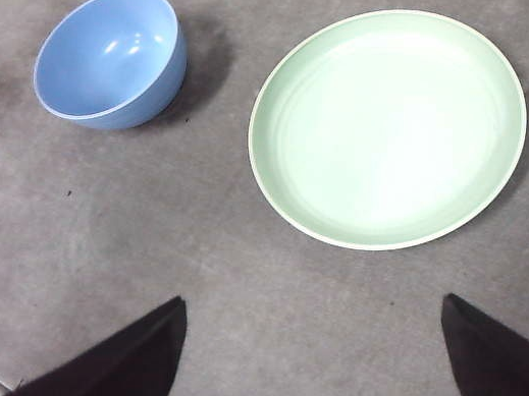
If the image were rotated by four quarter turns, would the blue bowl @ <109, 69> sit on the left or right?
Left.
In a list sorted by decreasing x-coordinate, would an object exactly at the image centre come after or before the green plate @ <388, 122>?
After.
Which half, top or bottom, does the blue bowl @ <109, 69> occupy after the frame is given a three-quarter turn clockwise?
Bottom.
